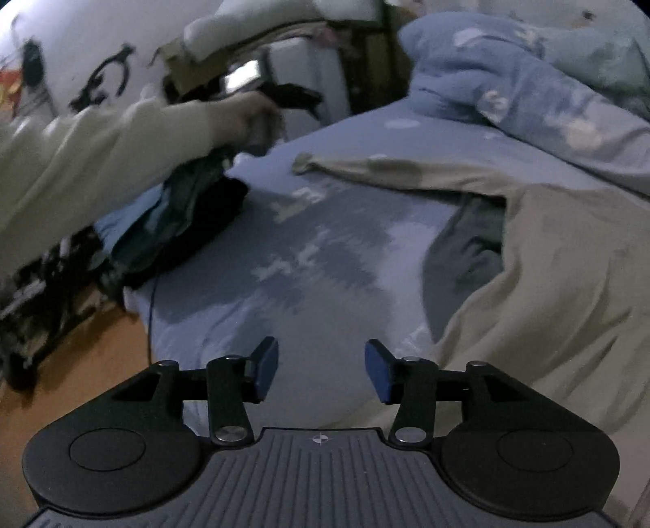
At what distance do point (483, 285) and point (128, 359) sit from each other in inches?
47.54

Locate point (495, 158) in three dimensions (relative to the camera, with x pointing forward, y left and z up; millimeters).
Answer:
(461, -312, 203)

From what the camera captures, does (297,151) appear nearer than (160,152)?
No

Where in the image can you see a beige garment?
(540, 284)

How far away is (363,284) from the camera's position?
0.316 meters

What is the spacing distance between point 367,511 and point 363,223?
0.369 metres

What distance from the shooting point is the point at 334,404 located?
230 mm

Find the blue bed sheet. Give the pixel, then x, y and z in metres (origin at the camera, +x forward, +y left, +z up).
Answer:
(325, 260), at (0.353, -0.005, 0.012)

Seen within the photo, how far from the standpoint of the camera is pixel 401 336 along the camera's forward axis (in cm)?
26.2

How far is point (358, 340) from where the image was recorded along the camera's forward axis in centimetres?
26.9

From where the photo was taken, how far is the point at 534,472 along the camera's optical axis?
0.037m

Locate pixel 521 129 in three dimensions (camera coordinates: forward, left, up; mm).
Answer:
(521, -446, 316)

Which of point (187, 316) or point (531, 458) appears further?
point (187, 316)

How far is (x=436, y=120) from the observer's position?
2.063ft

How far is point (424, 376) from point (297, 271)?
0.909 ft

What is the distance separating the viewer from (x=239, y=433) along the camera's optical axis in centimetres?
5.6

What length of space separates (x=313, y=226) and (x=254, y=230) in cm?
8.9

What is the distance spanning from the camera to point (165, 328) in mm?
327

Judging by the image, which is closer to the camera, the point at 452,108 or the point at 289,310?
the point at 289,310
